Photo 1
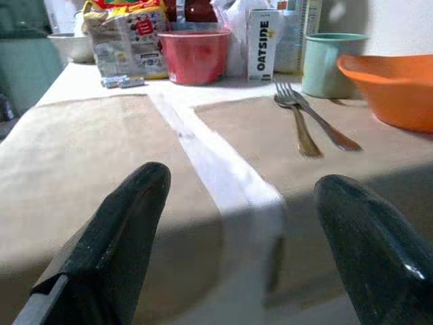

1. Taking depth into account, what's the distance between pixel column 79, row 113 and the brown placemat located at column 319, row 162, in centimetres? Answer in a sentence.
As the crow flies, pixel column 79, row 113 to the brown placemat located at column 319, row 162 is 30.3 cm.
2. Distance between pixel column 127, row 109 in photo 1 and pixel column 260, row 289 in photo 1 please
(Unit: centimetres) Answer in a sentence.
The segment joining pixel column 127, row 109 in photo 1 and pixel column 260, row 289 in photo 1 has a length of 27.5 cm.
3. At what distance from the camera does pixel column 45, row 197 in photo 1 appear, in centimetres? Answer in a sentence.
Pixel column 45, row 197 in photo 1 appears at a camera distance of 19.8 cm.
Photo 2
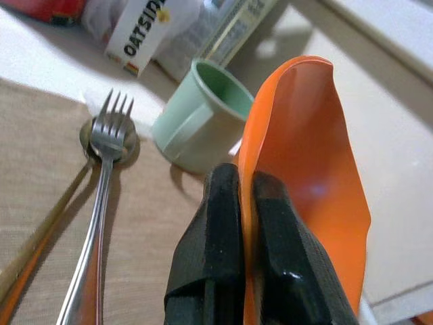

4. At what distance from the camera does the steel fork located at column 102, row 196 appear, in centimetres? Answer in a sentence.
The estimated depth of the steel fork located at column 102, row 196 from the camera is 18.7 cm.
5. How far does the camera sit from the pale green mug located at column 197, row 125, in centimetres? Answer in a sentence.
From where the picture was taken, the pale green mug located at column 197, row 125 is about 21.0 cm away.
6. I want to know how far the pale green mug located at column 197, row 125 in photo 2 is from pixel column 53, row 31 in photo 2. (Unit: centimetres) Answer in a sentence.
distance from the pale green mug located at column 197, row 125 in photo 2 to pixel column 53, row 31 in photo 2 is roughly 20.1 cm
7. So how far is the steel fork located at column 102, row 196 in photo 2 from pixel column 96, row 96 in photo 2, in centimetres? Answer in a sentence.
A straight line from the steel fork located at column 102, row 196 in photo 2 to pixel column 96, row 96 in photo 2 would be 11.8 cm long.
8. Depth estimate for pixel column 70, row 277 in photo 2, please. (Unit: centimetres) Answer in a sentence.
The distance from the camera to pixel column 70, row 277 in photo 2 is 14.4 cm.
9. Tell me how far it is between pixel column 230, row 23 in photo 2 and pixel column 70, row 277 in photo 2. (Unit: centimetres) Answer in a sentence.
Pixel column 230, row 23 in photo 2 and pixel column 70, row 277 in photo 2 are 31.8 cm apart.
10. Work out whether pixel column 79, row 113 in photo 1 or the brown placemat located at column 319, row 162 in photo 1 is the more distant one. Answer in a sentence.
Given pixel column 79, row 113 in photo 1 and the brown placemat located at column 319, row 162 in photo 1, the farther one from the lens is pixel column 79, row 113 in photo 1.
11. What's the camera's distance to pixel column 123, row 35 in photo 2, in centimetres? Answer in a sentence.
Pixel column 123, row 35 in photo 2 is at a depth of 29.6 cm.
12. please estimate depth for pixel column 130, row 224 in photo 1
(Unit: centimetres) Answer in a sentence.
Relative to the camera, pixel column 130, row 224 in photo 1 sits at a depth of 6.9 cm.
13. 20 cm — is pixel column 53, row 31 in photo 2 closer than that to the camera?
no
